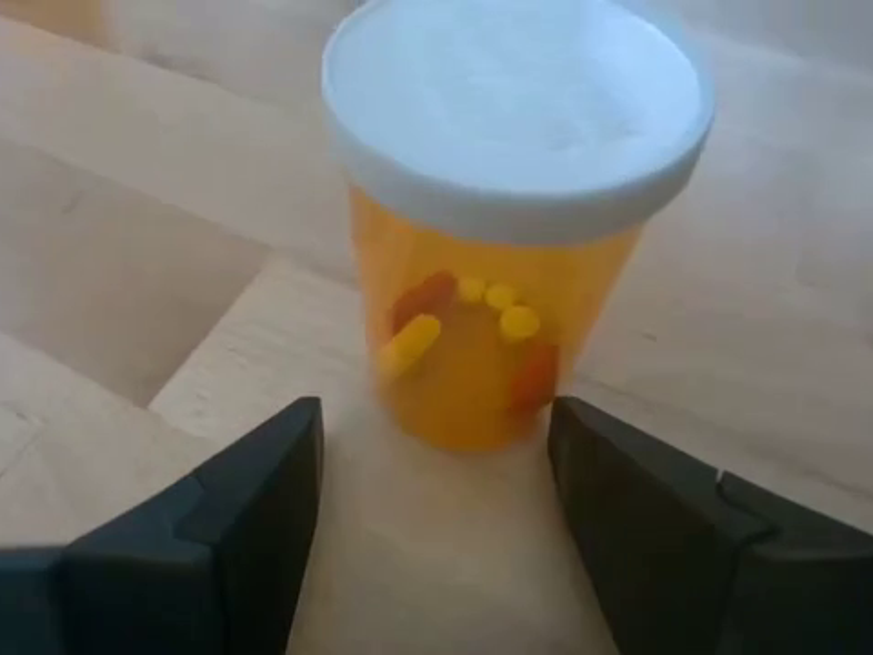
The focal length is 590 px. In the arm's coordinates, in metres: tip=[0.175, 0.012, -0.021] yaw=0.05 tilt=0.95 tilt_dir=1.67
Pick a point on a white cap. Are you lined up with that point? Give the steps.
White cap: at (522, 108)
Going straight down, the gripper lands at: (449, 427)
Gap right in the image ≈ 0.009 m
Gap up in the image ≈ 0.012 m
Image right, in the arm's axes = (cos(yaw), sin(yaw)) = (cos(0.05), sin(0.05)) = (0.999, 0.050)
Image up, in the arm's axes = (-sin(yaw), cos(yaw)) = (-0.050, 0.999)
Move = gap right × image right + gap up × image up = 0.009 × (0.999, 0.050) + 0.012 × (-0.050, 0.999) = (0.008, 0.012) m
New position = tip + move = (0.175, 0.012) + (0.008, 0.012) = (0.183, 0.024) m
Length of the move = √(0.008² + 0.012²) = 0.014 m
Lined up (within 0.02 m)? 0.014 < 0.02, so yes
